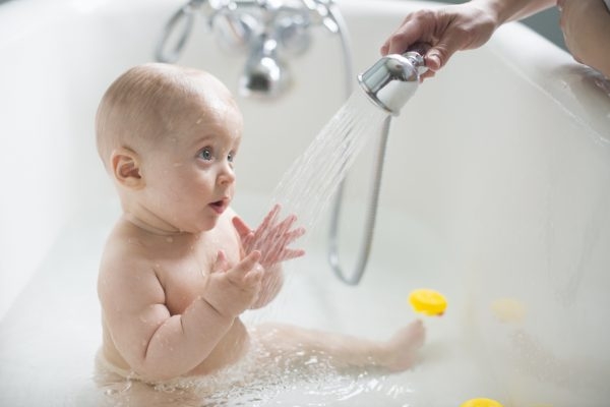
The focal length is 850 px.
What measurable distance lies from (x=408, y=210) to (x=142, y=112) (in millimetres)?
849

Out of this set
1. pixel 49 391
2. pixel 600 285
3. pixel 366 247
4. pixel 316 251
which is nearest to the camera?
pixel 600 285

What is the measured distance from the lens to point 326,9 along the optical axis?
4.93ft

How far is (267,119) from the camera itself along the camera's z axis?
5.51 feet

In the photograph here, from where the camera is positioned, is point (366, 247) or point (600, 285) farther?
point (366, 247)

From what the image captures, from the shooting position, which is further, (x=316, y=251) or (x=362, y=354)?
(x=316, y=251)

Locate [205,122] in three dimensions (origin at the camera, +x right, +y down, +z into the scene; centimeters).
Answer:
(-11, -9, 93)

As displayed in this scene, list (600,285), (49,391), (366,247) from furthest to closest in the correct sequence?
1. (366,247)
2. (49,391)
3. (600,285)

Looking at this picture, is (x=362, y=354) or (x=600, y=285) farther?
(x=362, y=354)

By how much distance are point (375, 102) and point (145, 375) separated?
42 centimetres

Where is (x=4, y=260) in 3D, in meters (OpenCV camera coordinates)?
(-0.43, 0.08, 1.23)

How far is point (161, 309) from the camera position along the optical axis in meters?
0.95

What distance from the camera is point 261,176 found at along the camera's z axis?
1.71 meters

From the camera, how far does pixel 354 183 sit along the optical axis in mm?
1686

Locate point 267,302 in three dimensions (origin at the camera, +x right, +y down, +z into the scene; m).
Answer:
(-0.05, 0.13, 1.11)

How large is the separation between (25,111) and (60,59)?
18 centimetres

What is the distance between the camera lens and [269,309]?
1.19 metres

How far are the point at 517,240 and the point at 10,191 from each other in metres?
0.74

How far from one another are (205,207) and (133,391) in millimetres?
242

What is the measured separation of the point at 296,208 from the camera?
1.10m

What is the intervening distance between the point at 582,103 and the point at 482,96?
1.38 ft

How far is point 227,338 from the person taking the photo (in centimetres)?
105

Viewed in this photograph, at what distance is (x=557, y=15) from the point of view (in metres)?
1.99
